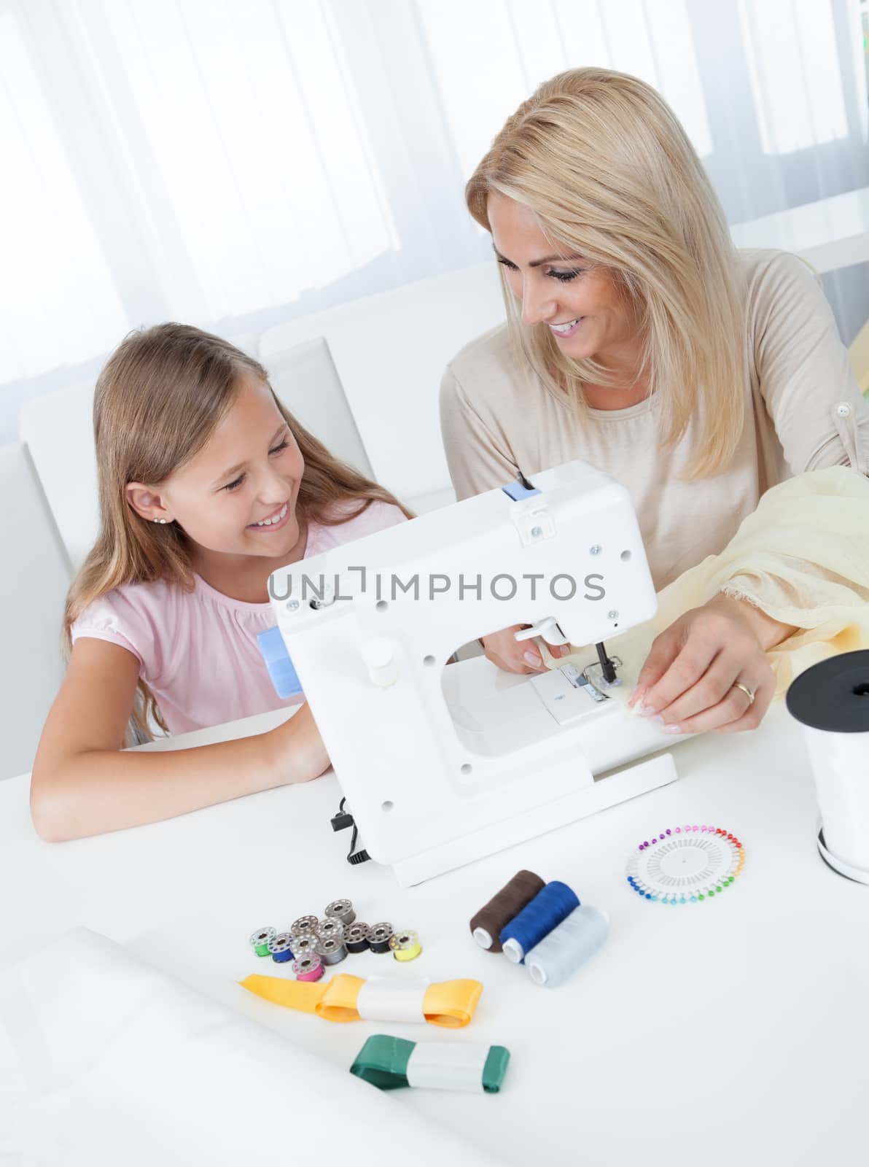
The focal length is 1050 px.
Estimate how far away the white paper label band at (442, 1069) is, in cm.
74.7
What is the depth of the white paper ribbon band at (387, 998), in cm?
83.3
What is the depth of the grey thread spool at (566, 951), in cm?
82.3
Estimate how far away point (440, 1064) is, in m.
0.763
